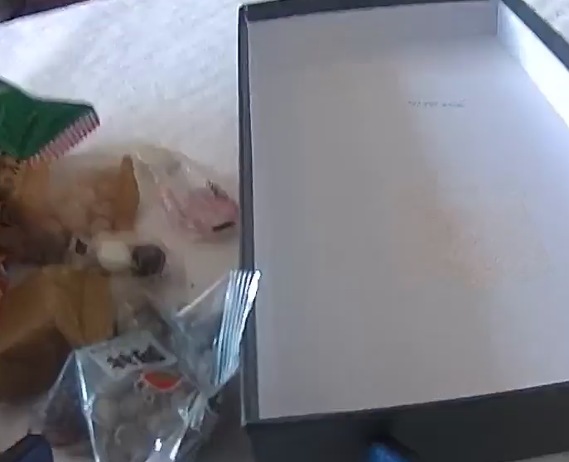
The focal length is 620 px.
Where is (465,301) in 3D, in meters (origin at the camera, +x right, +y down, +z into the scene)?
(0.067, 0.025, 0.220)

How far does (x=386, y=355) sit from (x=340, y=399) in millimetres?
24

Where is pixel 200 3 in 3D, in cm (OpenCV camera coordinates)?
(-6.1, -17.6, 44.6)

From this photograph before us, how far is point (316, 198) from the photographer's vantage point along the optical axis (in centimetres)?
26.8

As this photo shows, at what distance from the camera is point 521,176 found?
0.270 metres

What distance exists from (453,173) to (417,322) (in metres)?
0.089

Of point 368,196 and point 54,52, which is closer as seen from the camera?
point 368,196

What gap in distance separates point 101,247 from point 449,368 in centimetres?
14.4

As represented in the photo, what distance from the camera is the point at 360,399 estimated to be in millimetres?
193

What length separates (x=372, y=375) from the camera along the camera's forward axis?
7.88 inches

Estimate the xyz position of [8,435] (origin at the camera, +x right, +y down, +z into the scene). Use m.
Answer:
(-0.098, 0.072, 0.196)

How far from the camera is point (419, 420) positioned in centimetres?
13.9

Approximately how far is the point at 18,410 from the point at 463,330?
0.164m

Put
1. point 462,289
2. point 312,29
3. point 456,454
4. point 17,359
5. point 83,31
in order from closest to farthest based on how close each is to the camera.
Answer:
point 456,454
point 17,359
point 462,289
point 312,29
point 83,31

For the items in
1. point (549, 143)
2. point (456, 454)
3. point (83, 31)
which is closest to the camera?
point (456, 454)

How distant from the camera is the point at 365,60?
13.81 inches

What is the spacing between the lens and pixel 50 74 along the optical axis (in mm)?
393

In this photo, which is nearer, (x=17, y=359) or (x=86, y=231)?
(x=17, y=359)

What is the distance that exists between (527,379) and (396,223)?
0.289ft

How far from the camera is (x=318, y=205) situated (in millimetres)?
264

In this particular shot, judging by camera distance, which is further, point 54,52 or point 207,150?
point 54,52

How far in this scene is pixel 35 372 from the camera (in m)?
0.195

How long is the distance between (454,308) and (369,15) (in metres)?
0.242
